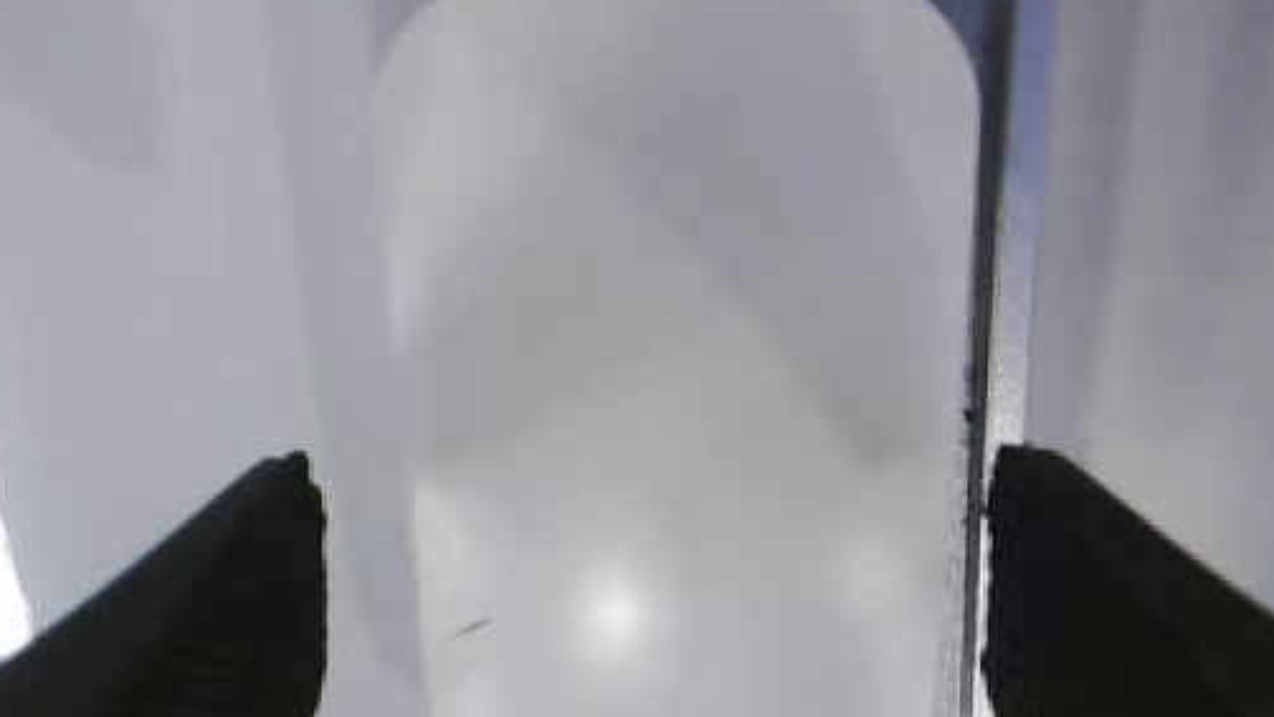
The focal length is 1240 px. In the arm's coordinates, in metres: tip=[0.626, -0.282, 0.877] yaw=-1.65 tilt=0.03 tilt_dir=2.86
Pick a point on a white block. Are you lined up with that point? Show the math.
White block: pixel (672, 447)
Spot straight below the gripper: (651, 464)
Offset right in the picture ≈ 0.002 m
Offset up in the picture ≈ 0.002 m
Picture right, in the arm's axes = (cos(yaw), sin(yaw)) = (cos(-1.65), sin(-1.65)) = (-0.079, -0.997)
Picture up, in the arm's axes = (-sin(yaw), cos(yaw)) = (0.997, -0.079)
Move = offset right · picture right + offset up · picture up = 0.002 · (-0.079, -0.997) + 0.002 · (0.997, -0.079) = (0.002, -0.002) m
New position = tip + move = (0.626, -0.282) + (0.002, -0.002) = (0.628, -0.284) m
Length of the move = √(0.002² + (-0.002)²) = 0.003 m
Lined up (within 0.02 m)? 0.003 < 0.02, so yes
